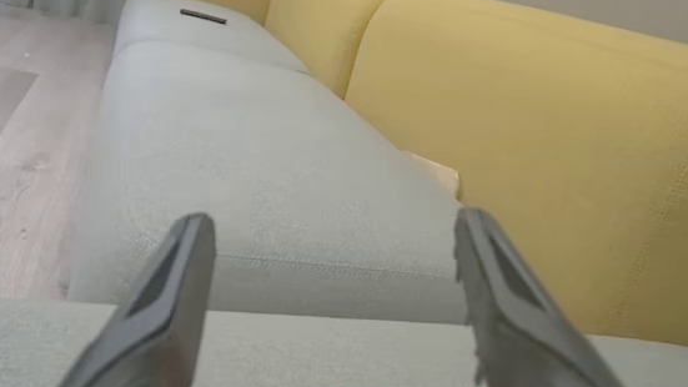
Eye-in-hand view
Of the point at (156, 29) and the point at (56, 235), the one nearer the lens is the point at (56, 235).
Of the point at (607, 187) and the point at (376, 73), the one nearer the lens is the point at (607, 187).
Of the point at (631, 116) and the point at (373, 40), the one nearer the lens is the point at (631, 116).
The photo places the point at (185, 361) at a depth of 8 cm.
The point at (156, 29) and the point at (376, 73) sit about 62 cm from each other.
